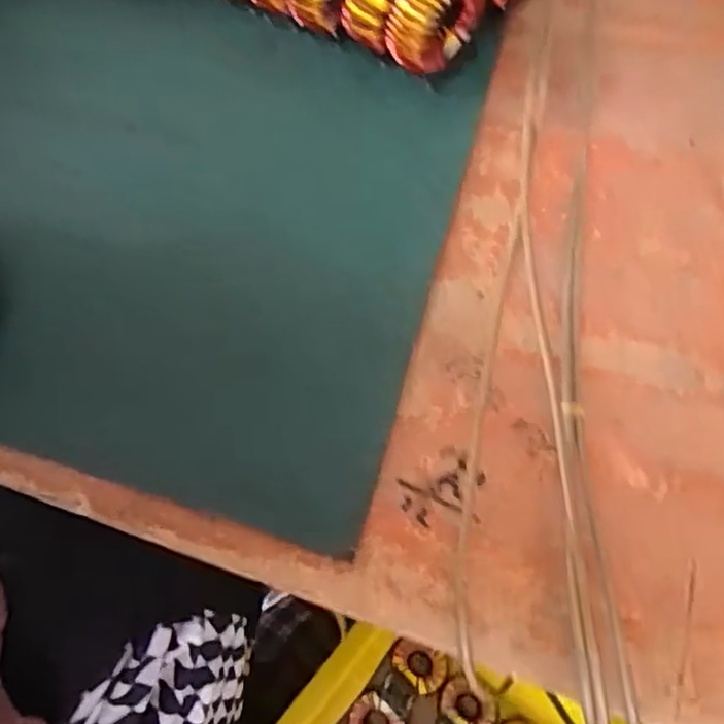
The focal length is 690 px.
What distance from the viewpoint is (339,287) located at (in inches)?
11.38

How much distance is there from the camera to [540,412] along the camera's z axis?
0.865 feet

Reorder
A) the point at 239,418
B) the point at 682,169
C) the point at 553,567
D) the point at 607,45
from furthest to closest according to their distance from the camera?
1. the point at 607,45
2. the point at 682,169
3. the point at 239,418
4. the point at 553,567

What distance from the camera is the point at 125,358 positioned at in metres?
0.28

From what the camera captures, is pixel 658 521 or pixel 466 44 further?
pixel 466 44

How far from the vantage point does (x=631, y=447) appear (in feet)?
0.85

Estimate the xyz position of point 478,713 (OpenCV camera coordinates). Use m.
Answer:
(0.097, 0.296, 0.604)

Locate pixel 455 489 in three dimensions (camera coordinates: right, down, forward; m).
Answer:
(0.033, 0.046, 0.253)

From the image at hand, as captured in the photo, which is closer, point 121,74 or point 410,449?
point 410,449

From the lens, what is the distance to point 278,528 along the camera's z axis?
0.25 meters

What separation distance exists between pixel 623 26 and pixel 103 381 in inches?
11.90

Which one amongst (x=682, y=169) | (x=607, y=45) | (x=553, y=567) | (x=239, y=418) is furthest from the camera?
(x=607, y=45)

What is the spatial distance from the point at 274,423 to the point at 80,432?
0.08 meters

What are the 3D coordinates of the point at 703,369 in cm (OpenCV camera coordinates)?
(13.0, 0.2, 27.0)

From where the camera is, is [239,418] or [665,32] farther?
[665,32]

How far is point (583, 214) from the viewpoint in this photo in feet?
0.99

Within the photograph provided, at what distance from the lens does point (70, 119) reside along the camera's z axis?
336mm

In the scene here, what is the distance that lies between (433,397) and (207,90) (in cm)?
19.4

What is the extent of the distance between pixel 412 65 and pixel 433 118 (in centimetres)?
2.9

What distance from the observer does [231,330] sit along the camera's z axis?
11.33 inches

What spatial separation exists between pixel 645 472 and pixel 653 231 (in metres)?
0.11

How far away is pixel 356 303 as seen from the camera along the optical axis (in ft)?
0.94

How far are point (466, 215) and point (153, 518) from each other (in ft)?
0.59
